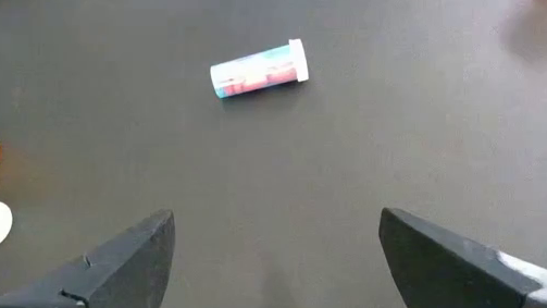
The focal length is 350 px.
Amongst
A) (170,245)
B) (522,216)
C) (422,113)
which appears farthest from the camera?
(422,113)

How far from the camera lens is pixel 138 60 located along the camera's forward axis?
0.277m

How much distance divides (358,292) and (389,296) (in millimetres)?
16

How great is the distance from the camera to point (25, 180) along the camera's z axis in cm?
24.3

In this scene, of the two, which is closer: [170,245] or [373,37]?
[170,245]

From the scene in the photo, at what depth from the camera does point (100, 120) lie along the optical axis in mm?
257

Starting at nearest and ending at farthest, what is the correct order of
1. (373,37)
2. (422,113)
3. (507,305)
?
(507,305)
(422,113)
(373,37)

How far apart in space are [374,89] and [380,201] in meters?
0.076

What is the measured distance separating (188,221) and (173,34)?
6.16 inches

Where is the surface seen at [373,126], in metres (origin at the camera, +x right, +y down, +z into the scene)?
(0.062, -0.017, 0.226)

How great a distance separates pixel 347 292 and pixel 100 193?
16.9 centimetres

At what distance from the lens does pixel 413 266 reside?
0.090m

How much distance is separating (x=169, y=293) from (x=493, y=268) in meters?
0.175

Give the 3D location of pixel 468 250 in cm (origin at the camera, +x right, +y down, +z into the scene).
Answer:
(4.1, 2.1, 7.7)

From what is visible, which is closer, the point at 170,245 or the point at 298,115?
the point at 170,245

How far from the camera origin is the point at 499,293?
64 mm

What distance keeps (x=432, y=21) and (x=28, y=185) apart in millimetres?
307

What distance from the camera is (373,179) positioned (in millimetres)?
212

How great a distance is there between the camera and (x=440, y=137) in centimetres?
21.8

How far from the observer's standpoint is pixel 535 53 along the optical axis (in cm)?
23.4

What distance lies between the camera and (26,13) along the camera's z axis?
32.1 cm

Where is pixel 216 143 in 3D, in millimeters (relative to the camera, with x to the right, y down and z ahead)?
(-38, -7, 236)

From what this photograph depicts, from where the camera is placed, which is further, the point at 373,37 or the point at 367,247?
the point at 373,37
